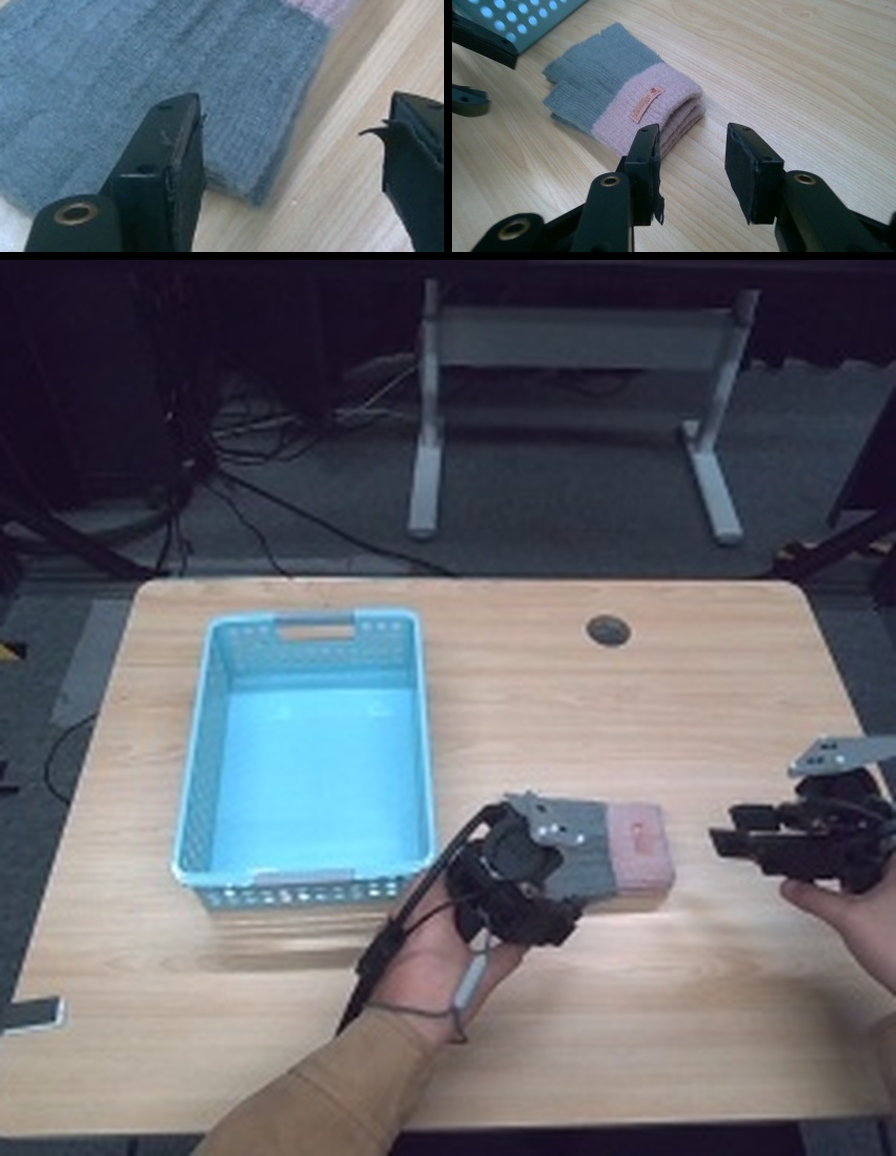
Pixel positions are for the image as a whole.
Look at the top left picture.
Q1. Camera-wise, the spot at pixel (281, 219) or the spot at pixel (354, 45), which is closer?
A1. The spot at pixel (281, 219)

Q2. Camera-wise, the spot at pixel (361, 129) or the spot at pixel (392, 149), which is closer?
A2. The spot at pixel (392, 149)

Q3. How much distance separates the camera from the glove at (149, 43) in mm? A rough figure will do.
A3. 166 mm

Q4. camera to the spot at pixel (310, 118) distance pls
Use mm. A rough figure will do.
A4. 175 mm

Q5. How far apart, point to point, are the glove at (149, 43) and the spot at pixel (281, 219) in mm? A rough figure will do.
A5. 74 mm

